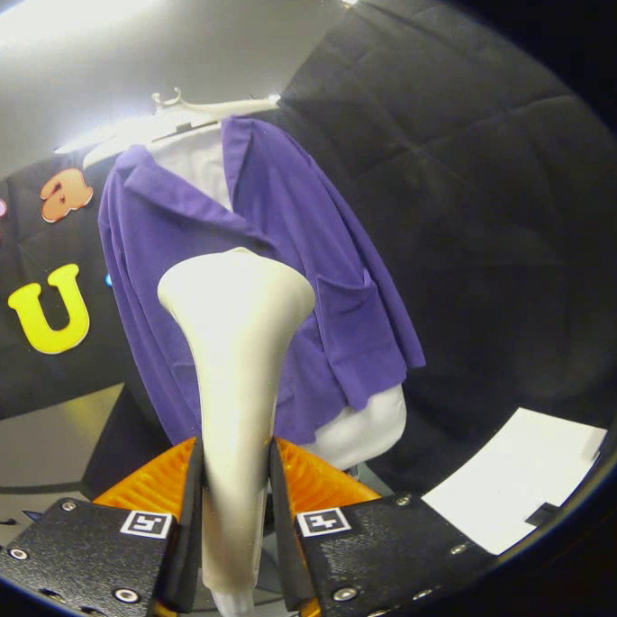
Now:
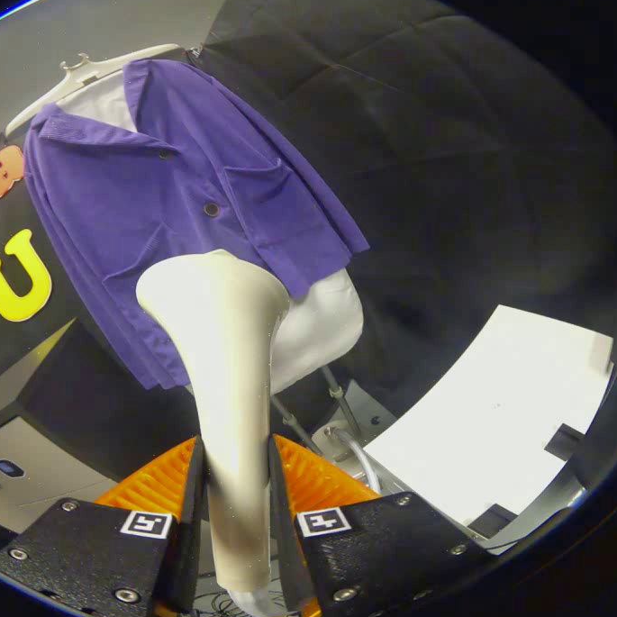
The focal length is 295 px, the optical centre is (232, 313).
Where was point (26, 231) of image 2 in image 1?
[73, 267]
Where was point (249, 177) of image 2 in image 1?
[338, 291]
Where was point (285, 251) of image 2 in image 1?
[353, 366]
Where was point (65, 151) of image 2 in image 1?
[150, 211]
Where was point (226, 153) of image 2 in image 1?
[320, 256]
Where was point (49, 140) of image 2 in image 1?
[135, 194]
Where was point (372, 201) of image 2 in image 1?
[422, 298]
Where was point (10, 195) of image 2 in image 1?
[63, 223]
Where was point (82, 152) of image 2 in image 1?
[169, 218]
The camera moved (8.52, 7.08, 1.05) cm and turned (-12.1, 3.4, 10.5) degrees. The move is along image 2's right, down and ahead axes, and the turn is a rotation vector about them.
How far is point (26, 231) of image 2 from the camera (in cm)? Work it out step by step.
Match in image 1: (73, 267)
Lens distortion: too large to triangulate
Depth by eye: about 82.4 cm
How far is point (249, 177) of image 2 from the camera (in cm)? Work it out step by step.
Match in image 1: (338, 291)
Lens distortion: too large to triangulate
Depth by eye: about 37.8 cm
